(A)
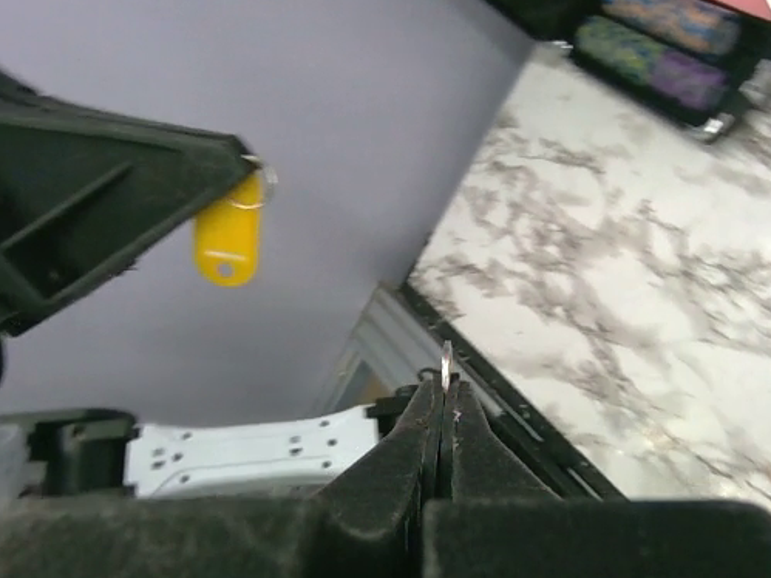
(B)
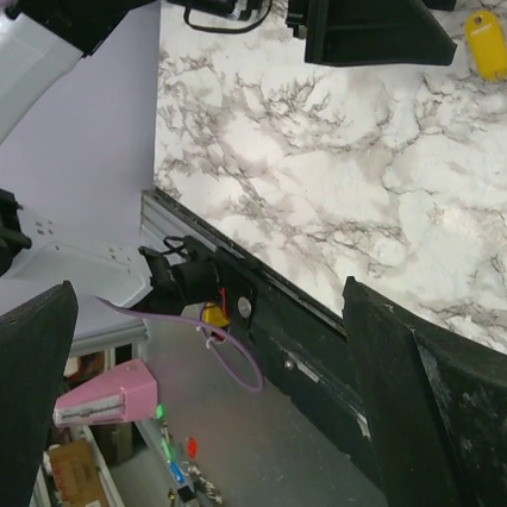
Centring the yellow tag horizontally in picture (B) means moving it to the left.
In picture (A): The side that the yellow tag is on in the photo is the left.
